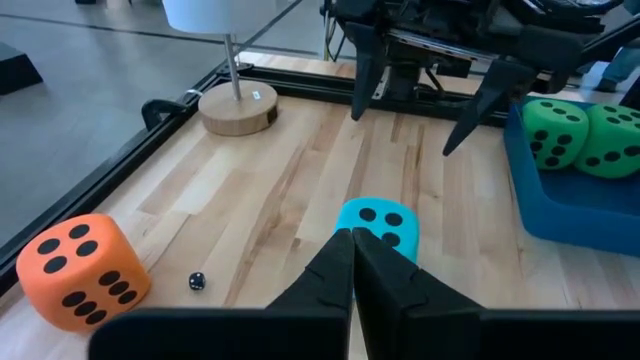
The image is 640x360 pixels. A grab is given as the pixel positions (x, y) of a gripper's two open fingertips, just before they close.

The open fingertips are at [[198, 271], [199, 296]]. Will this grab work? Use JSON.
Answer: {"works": true}

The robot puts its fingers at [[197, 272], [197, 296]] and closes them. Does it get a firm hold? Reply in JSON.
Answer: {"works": true}

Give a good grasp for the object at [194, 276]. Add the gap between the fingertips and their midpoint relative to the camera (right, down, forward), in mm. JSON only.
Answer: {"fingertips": [[181, 293], [215, 274]], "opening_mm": 38, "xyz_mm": [-134, 109, 348]}

